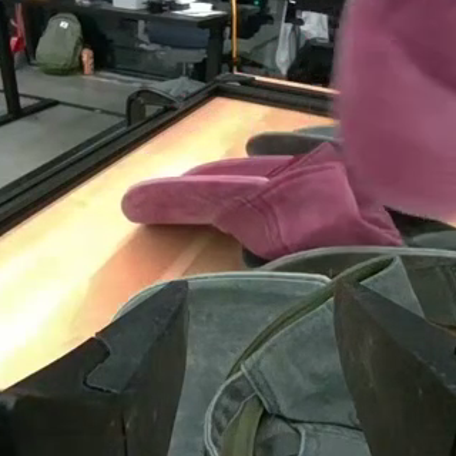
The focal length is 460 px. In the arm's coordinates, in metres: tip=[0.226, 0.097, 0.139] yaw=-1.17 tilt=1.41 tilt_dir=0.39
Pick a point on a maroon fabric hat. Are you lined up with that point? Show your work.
Maroon fabric hat: pixel (284, 207)
Going straight down, the gripper lands: below the image
Gap right in the image ~ 0.037 m
Gap up in the image ~ 0.202 m
Image right, in the arm's axes = (cos(yaw), sin(yaw)) = (cos(-1.17), sin(-1.17)) = (0.390, -0.921)
Image up, in the arm's axes = (-sin(yaw), cos(yaw)) = (0.921, 0.390)
Move = gap right * image right + gap up * image up = 0.037 * (0.390, -0.921) + 0.202 * (0.921, 0.390) = (0.200, 0.045) m
Goal = tip + move = (0.226, 0.097) + (0.200, 0.045) = (0.426, 0.142) m
Distance to move = sqrt(0.200**2 + 0.045**2) = 0.205 m
Lined up (within 0.02 m)? 0.205 >= 0.02, so no
